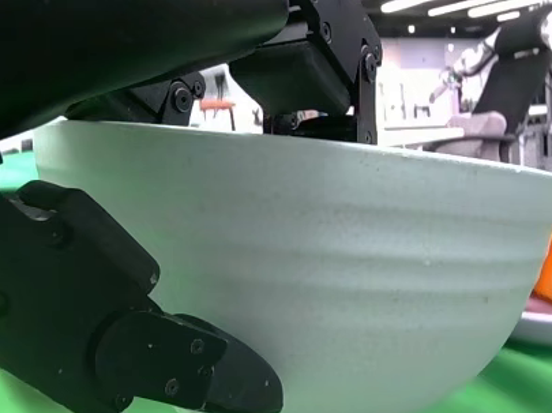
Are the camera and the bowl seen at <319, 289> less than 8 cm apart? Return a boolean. False
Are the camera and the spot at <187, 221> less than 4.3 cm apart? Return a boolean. False
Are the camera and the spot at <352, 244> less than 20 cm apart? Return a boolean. True
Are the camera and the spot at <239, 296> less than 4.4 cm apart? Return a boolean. False
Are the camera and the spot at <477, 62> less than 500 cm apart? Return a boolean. True
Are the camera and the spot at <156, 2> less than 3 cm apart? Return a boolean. False
